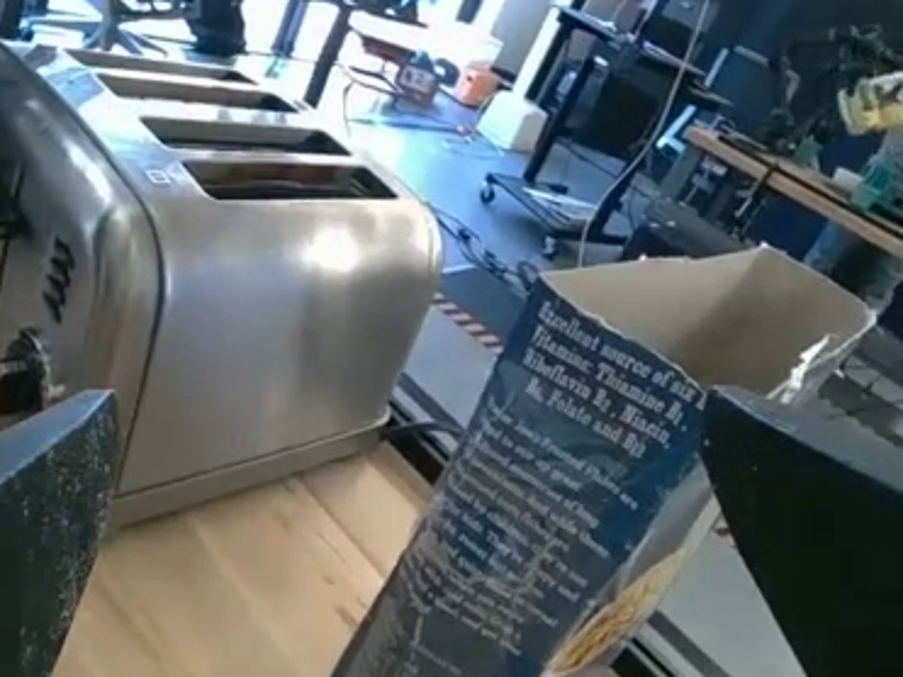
Question: Please state the horizontal and vertical adjustment that aligns the gripper's axis with the cereal container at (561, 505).
Answer: The sideways and vertical offset from the gripper's axis to the cereal container is 5.6 cm right and 9.2 cm down.

Question: tool tip to the toaster, distance please
Answer: From the fingertips, the distance to the toaster comes to 27.7 cm.

Question: Measured only along the gripper's pointing direction, how far away from the fingertips is the cereal container?
Answer: The cereal container lies ahead of the gripper tips, along the gripper axis, by 10.7 cm.

